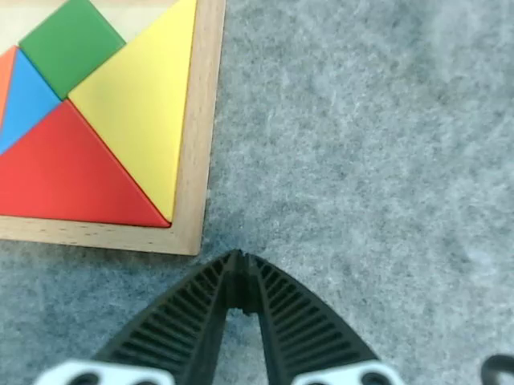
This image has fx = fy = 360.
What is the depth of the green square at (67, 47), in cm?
14.6
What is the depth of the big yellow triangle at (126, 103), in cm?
14.7
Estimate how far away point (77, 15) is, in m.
0.151
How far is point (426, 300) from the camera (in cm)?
13.0
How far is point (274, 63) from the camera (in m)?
0.149
